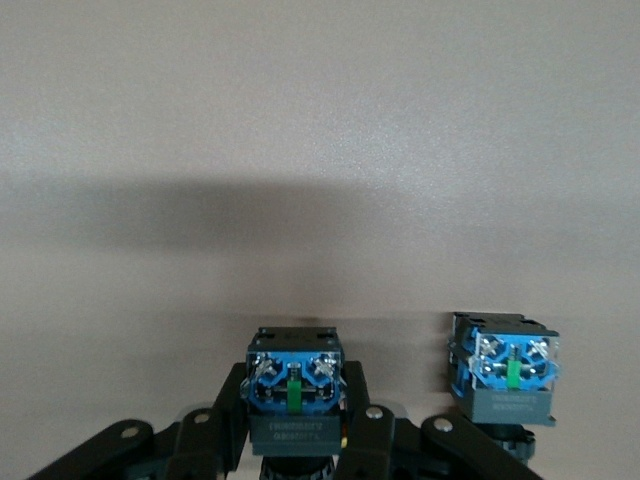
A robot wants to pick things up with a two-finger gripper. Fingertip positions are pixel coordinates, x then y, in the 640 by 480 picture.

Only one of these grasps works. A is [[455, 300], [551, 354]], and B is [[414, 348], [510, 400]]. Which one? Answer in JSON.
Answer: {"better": "A", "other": "finger_hits_object"}

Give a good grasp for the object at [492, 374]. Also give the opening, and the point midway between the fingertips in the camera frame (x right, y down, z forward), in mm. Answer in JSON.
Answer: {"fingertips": [[504, 445], [536, 265]], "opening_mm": 85, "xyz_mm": [88, 52, 171]}

